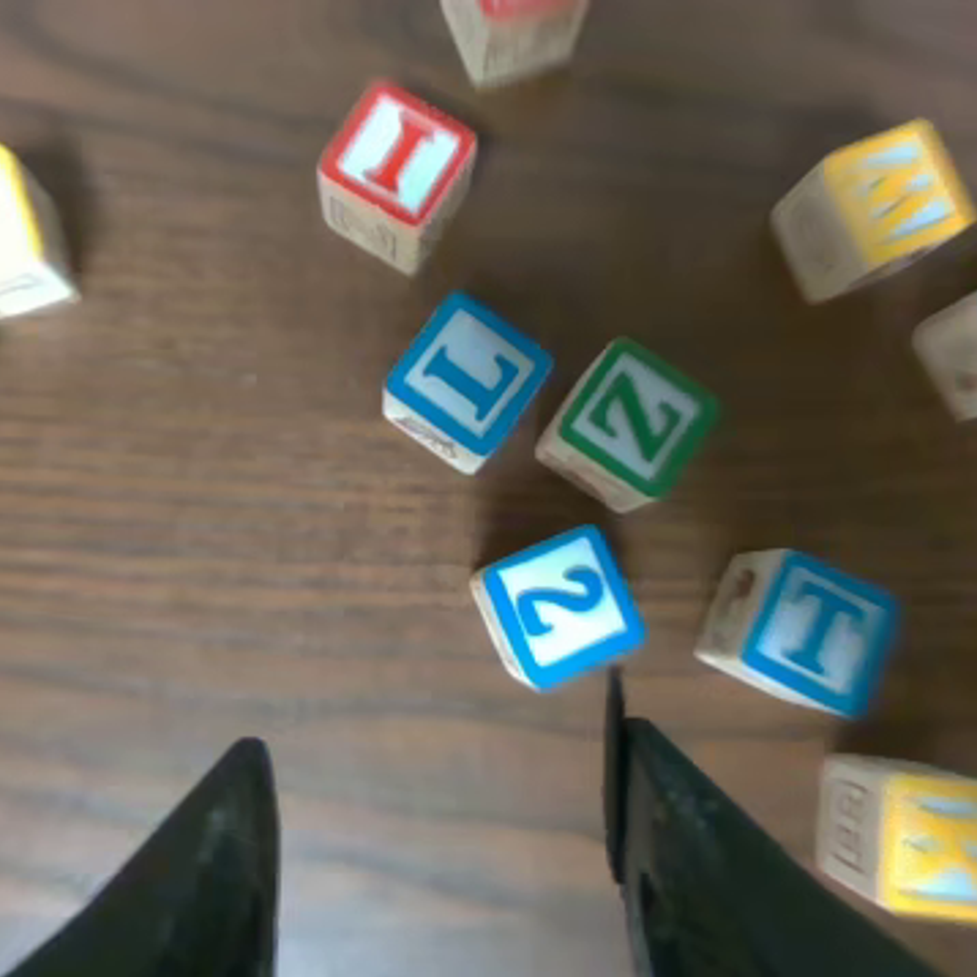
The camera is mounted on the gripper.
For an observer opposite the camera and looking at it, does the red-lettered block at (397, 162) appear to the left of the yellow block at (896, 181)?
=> No
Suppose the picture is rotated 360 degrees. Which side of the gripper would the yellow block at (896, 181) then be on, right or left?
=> Right
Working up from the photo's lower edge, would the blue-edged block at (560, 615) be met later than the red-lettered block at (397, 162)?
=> No
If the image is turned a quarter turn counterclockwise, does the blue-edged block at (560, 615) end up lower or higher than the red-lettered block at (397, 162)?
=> Higher
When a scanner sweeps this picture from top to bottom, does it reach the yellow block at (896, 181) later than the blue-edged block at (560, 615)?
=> No
